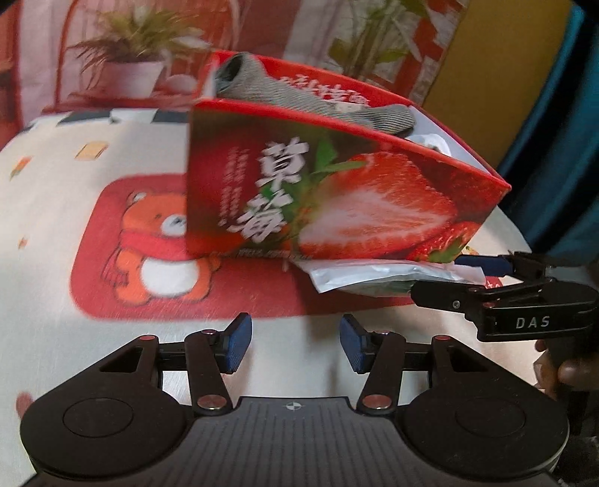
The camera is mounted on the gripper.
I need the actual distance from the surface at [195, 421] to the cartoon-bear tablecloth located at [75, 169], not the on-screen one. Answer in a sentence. It's about 337 mm.
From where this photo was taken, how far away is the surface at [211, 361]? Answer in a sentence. The depth is 79 mm.
